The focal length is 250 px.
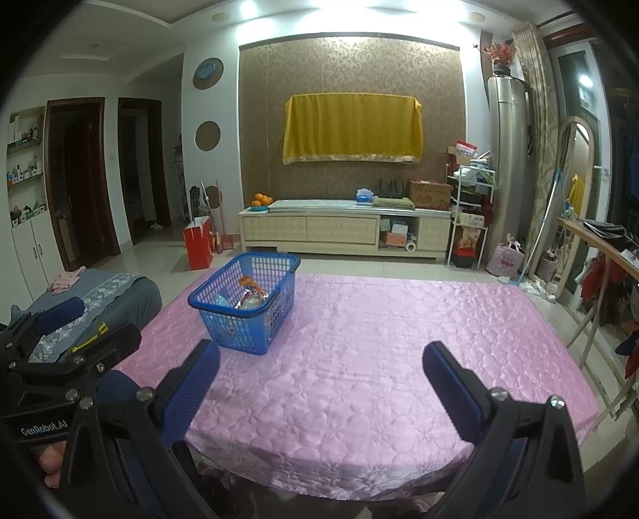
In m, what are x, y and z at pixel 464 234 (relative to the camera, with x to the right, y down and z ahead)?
(1.136, -0.286, 1.685)

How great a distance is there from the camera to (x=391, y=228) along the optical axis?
1.854m

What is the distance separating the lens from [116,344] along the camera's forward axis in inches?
3.63

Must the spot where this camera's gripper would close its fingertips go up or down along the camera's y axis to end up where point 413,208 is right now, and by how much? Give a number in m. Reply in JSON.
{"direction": "up", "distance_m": 0.518}

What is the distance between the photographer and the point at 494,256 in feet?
5.296

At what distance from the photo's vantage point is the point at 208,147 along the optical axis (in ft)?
6.555

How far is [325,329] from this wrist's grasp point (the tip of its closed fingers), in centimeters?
44.0

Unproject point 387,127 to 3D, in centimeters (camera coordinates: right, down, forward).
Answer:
(55.2, -117.8, 170.6)

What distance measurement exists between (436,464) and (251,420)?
0.302 m

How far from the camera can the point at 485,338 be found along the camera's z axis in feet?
1.584

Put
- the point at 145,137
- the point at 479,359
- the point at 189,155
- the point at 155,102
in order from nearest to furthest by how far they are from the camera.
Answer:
the point at 479,359 < the point at 189,155 < the point at 155,102 < the point at 145,137

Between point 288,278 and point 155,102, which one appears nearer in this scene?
point 288,278

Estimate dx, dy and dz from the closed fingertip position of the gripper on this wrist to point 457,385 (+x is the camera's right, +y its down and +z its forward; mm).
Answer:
(53, 8, -51)

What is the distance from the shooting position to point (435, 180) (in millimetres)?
1894

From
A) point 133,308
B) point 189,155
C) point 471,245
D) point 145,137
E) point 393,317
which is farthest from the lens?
point 145,137

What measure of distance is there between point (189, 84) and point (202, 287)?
2536mm

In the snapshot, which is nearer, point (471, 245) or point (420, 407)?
point (420, 407)

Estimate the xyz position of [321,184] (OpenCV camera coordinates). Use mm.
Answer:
(6, -773, 2086)

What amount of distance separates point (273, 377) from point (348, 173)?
192.3cm

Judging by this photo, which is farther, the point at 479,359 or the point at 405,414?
the point at 479,359

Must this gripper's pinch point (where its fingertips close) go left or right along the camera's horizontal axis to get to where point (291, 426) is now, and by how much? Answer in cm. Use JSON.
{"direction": "left", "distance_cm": 4.8}

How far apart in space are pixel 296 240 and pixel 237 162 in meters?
0.981

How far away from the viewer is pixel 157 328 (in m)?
0.531

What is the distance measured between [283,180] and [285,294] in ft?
6.012

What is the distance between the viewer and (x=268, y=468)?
0.289 m

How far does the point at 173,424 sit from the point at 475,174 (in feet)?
6.665

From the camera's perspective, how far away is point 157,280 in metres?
1.712
